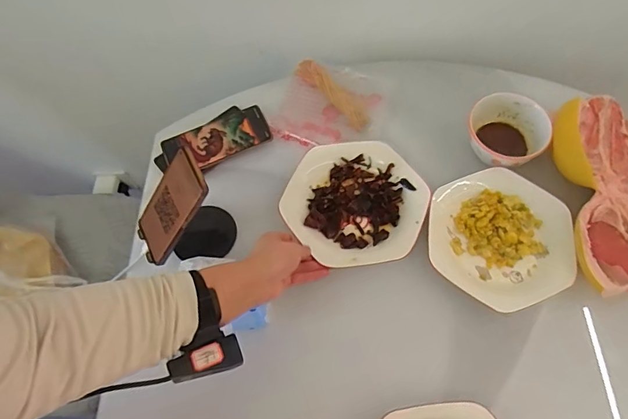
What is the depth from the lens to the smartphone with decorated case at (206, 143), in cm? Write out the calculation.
Opposite edges: (157, 167), (264, 116)
Physical size across the view ≈ 18.9 cm
Apparent size = √((264 - 157)² + (167 - 116)²) = 119 px
Focal length ≈ 440 px
Distance from the camera = focal length × physical size / apparent size = 440 × 18.9 / 119 = 69.9 cm
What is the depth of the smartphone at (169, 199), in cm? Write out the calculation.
Opposite edges: (198, 166), (146, 257)
Physical size across the view ≈ 12.9 cm
Apparent size = √((198 - 146)² + (257 - 166)²) = 105 px
Distance from the camera = focal length × physical size / apparent size = 440 × 12.9 / 105 = 54.1 cm
